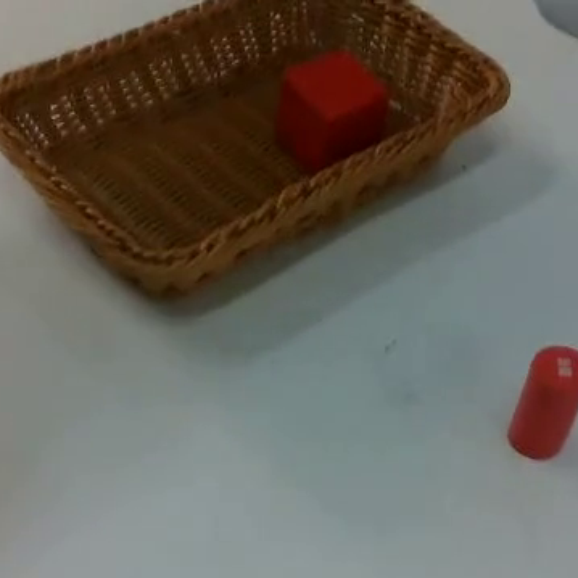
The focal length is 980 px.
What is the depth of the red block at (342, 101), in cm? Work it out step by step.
Physical span ≈ 7.2 cm
Edge pixels: (278, 132), (381, 83)
Apparent span = √((381 - 278)² + (132 - 83)²) = 114 px
Depth = focal length · physical span / apparent span = 980 · 7.2 / 114 = 61.9 cm
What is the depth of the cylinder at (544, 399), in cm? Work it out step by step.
Physical span ≈ 2.9 cm
Edge pixels: (522, 391), (577, 413)
Apparent span = √((577 - 522)² + (413 - 391)²) = 59 px
Depth = focal length · physical span / apparent span = 980 · 2.9 / 59 = 48.2 cm
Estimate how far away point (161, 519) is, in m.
0.483
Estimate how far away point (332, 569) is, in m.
0.469
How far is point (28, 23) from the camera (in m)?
0.748
